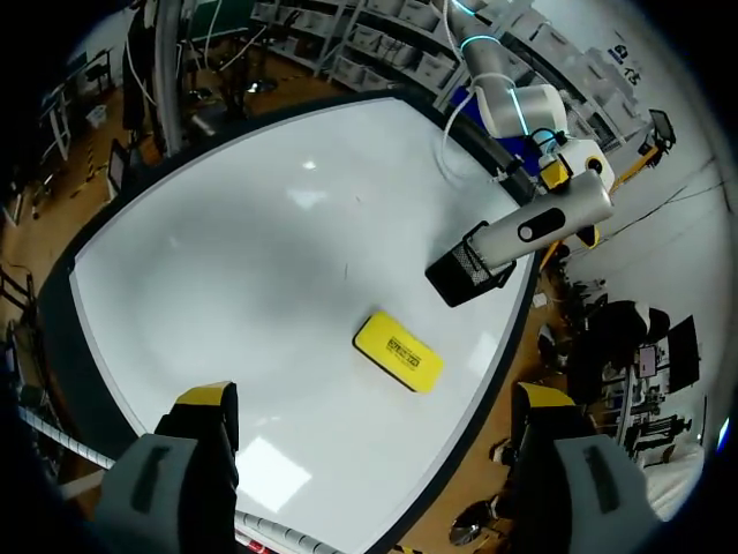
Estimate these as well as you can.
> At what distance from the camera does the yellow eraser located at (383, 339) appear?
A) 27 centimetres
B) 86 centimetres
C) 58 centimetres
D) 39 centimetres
A)
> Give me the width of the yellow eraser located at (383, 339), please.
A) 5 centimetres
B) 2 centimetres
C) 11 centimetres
A)
